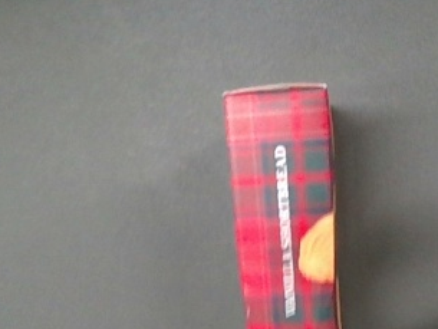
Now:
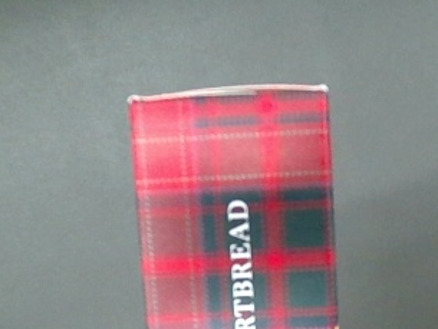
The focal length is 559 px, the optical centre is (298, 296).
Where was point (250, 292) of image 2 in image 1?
moved
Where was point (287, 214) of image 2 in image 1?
moved
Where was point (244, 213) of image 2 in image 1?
moved
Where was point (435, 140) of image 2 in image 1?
out of view
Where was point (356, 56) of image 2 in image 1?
out of view
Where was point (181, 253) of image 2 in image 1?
moved
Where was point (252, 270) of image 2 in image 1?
moved
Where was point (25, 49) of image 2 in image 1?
[40, 22]
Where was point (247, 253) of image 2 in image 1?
moved
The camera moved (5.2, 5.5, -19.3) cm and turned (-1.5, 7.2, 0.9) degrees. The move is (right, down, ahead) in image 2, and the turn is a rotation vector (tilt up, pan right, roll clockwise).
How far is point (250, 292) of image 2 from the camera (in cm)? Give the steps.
Same point in image 1: it moved, so can't triangulate
Estimated depth ≈ 11.5 cm
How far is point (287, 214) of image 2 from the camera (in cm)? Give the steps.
Same point in image 1: it moved, so can't triangulate
Estimated depth ≈ 11.2 cm
